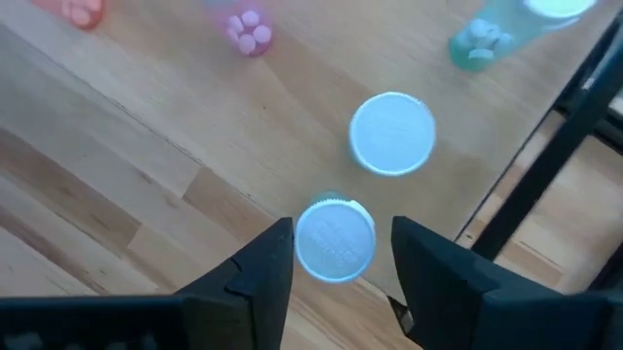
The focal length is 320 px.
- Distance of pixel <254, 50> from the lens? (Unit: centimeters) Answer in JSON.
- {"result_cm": 15.7}
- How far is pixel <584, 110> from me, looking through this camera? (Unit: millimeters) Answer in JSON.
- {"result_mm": 123}
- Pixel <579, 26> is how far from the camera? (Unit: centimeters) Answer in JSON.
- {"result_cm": 15.4}
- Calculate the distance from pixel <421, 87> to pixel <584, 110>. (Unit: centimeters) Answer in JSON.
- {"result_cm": 6.7}
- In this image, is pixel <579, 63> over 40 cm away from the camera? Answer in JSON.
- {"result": false}
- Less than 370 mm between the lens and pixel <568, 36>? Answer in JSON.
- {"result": true}
